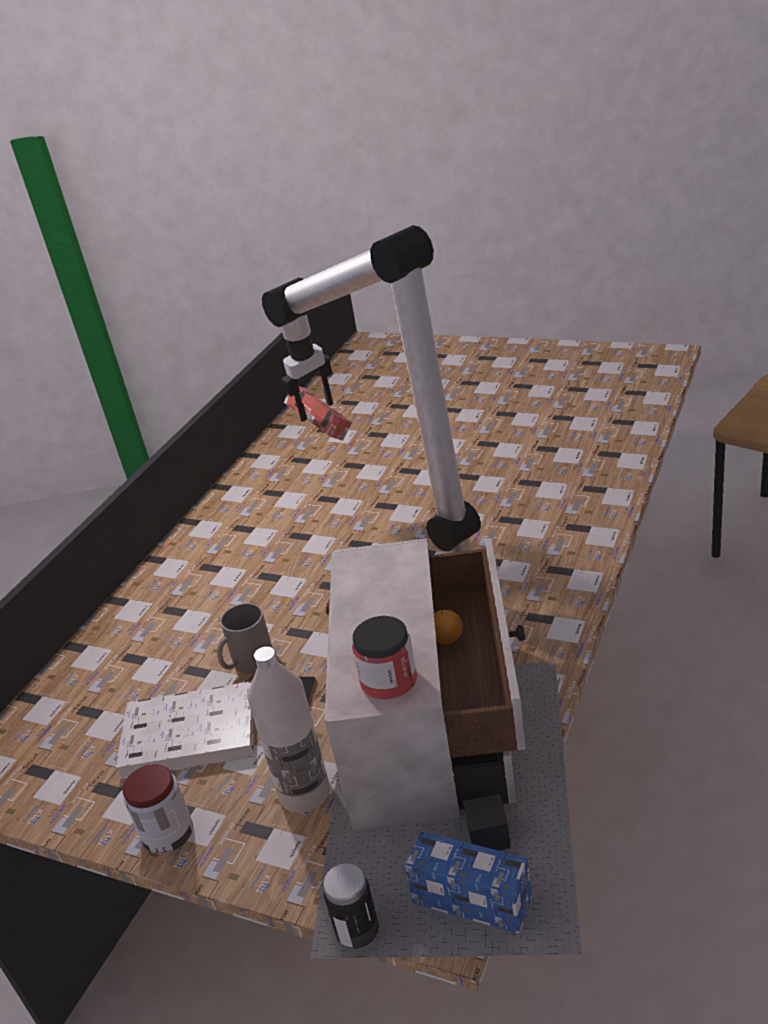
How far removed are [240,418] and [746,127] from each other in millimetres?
2238

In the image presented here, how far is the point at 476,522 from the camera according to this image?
6.267ft

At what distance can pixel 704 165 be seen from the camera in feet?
12.102

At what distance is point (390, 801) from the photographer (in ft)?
5.194

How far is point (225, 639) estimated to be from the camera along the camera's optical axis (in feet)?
6.270

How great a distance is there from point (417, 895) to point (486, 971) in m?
0.872

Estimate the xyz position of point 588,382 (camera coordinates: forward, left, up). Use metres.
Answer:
(2.713, -0.546, 0.346)

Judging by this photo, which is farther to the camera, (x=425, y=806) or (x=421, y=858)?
(x=425, y=806)

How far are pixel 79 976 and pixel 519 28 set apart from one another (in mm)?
3083

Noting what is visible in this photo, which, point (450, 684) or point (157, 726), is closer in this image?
point (450, 684)

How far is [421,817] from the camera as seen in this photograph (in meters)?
1.606

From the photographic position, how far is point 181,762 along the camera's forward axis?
1777 millimetres

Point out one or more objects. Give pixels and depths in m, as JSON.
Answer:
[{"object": "box", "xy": [469, 881], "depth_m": 1.406}, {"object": "block", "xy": [487, 822], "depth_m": 1.523}]

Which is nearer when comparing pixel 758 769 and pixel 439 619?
pixel 439 619

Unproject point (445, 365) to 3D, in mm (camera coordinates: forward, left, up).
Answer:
(2923, -177, 421)

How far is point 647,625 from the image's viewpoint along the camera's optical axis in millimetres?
3027

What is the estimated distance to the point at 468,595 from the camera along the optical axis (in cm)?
185.5

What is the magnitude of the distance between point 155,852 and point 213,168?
2584 mm
